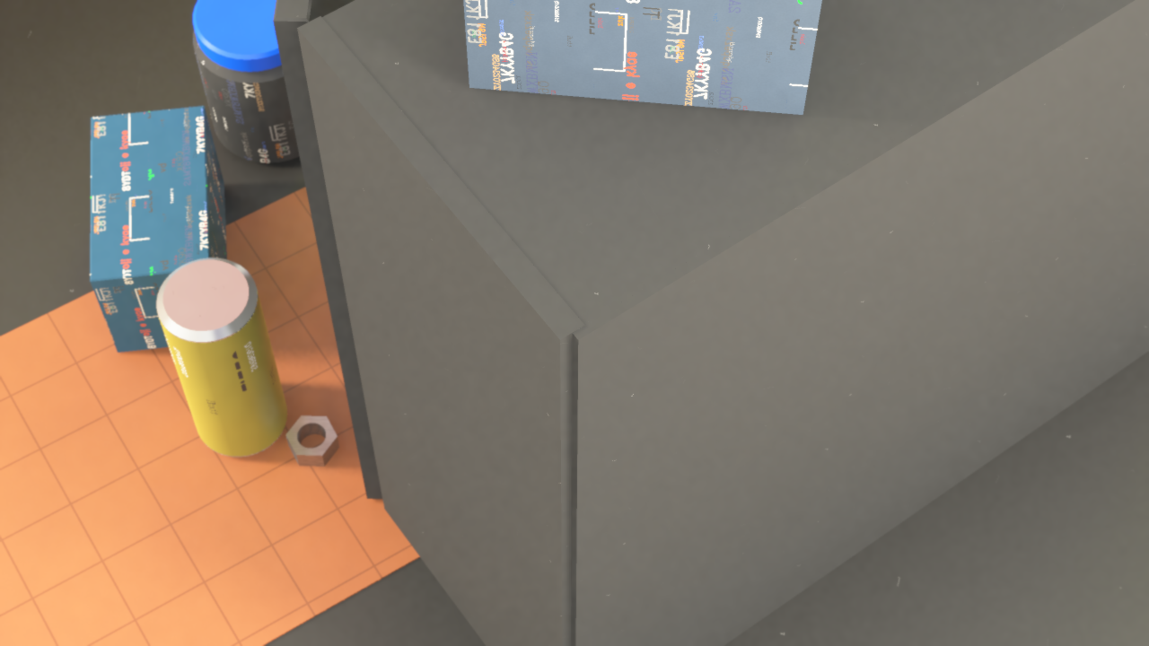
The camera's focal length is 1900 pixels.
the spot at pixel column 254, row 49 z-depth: 1.125 metres
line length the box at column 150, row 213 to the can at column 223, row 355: 0.136 metres
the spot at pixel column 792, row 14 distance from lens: 0.663 metres
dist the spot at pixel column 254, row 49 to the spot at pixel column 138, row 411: 0.224 metres
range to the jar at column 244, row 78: 1.137 metres
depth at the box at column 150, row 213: 1.092 metres
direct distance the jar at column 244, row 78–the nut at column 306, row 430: 0.217 metres
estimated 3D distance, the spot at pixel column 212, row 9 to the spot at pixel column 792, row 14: 0.568 metres
